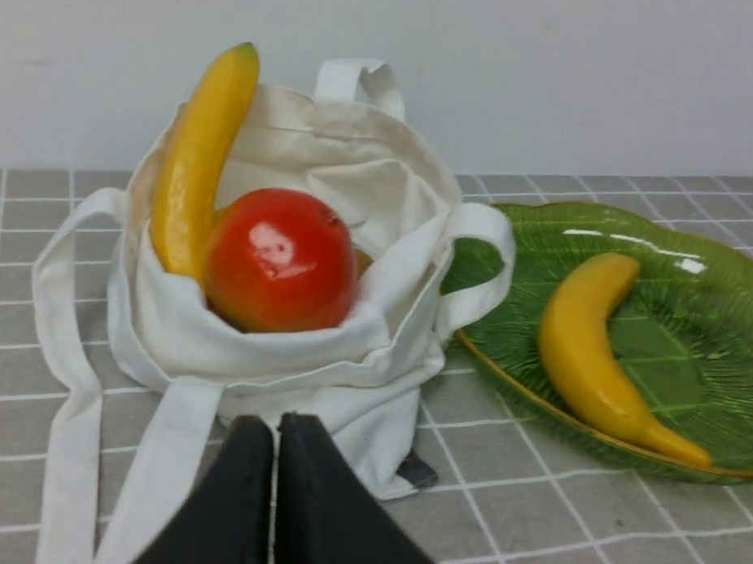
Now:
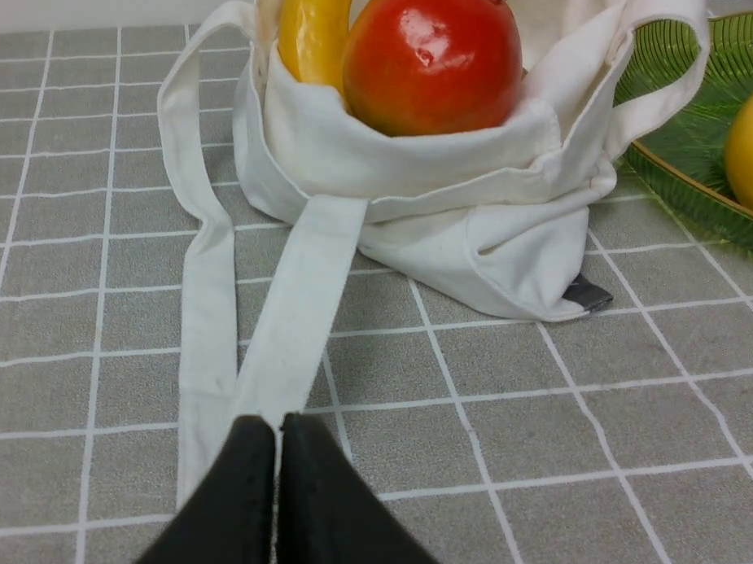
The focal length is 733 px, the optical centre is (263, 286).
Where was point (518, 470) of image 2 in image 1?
out of view
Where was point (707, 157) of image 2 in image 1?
[525, 333]
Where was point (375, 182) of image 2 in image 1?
[231, 368]
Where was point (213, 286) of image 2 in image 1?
[76, 458]
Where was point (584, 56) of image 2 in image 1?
[415, 260]
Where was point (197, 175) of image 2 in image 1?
[68, 339]
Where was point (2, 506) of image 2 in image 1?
out of view
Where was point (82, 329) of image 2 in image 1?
out of view
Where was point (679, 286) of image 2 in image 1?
[494, 461]
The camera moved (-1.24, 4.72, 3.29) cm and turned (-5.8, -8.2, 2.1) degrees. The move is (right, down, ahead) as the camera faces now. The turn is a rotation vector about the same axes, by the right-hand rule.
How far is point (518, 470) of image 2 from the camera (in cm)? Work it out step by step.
Match in image 1: out of view, so can't triangulate
Estimated depth ≈ 26.6 cm
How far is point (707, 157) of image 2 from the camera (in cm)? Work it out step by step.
Match in image 1: (525, 333)
Lens distortion: small
With the camera's turn undone = (525, 333) rotated by (5.8, 8.2, -2.1) degrees = (651, 247)
Shift in y = 247 - 157 = 90 px
Pixels from centre = 247 - 286 = -39 px
Depth = (focal length * move down - pixels from centre * move ahead) / shift = (733 * 4.72 - (-39) * 3.29) / 90 = (3459.76 - (-128.31)) / 90 = 3588.07 / 90 = 39.9 cm
